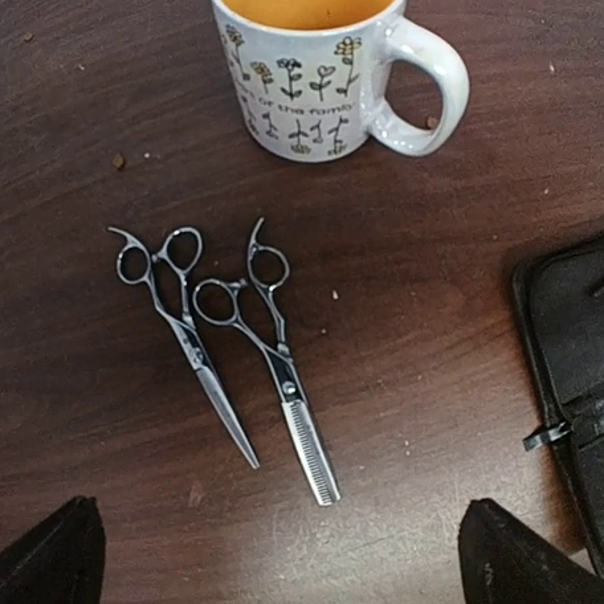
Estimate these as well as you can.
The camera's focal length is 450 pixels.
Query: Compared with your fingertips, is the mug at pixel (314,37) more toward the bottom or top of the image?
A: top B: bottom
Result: A
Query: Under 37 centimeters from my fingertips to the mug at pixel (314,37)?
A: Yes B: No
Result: A
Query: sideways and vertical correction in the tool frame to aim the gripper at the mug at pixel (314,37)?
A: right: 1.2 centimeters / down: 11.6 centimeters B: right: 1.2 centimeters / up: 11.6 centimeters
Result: B
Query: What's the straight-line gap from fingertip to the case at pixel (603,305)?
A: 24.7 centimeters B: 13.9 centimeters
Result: A
